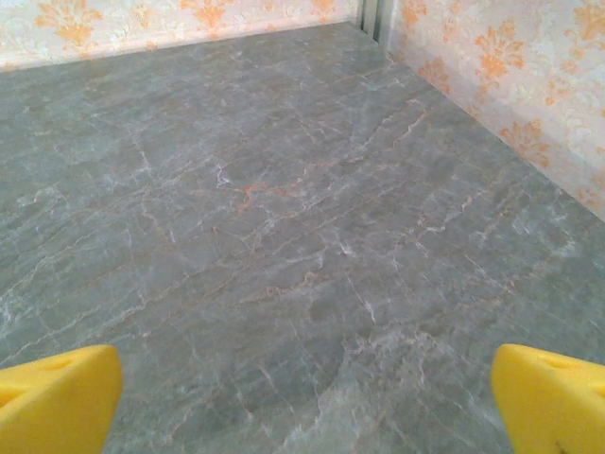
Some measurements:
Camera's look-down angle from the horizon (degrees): 49
